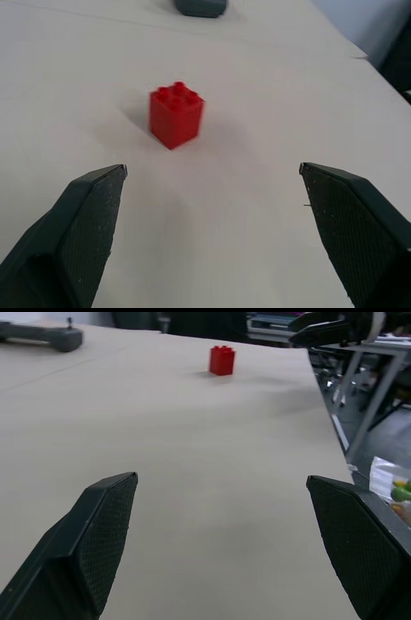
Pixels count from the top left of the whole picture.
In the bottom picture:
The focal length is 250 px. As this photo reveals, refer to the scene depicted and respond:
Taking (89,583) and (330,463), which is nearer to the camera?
(89,583)

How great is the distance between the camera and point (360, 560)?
0.224ft

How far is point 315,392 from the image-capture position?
1.278 ft

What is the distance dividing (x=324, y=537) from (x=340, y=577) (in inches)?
0.58

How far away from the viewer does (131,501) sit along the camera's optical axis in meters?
0.097

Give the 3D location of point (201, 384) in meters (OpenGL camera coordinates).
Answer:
(-0.005, 0.126, -0.385)

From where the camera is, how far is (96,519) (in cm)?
6.5

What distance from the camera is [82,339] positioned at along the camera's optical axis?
51.3 cm

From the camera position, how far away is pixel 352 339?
35.5cm

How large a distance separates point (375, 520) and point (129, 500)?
0.255 ft

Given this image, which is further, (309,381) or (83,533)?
(309,381)

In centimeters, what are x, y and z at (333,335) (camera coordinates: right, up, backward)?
(18.3, 18.8, -35.6)

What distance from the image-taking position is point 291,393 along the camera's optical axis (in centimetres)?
38.1

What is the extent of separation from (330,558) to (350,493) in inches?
0.92

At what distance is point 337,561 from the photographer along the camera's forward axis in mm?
78

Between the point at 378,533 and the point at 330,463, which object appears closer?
the point at 378,533
